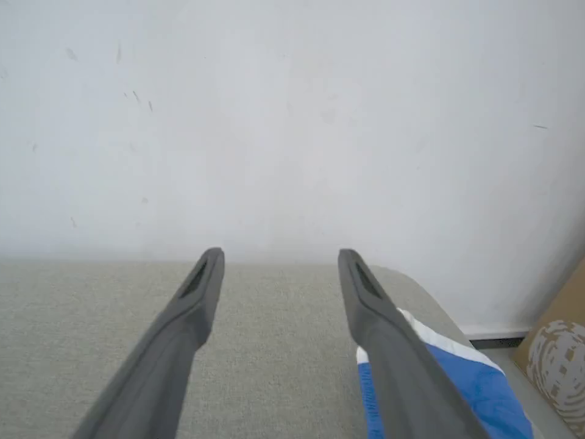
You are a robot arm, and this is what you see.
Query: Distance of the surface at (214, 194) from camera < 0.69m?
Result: yes
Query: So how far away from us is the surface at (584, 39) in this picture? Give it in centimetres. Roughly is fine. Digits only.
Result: 45
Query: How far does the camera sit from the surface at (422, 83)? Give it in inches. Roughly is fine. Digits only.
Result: 18
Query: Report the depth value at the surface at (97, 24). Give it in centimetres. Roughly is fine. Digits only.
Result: 36
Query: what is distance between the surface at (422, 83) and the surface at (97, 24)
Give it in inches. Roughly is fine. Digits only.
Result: 18
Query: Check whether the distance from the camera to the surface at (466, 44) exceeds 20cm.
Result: yes
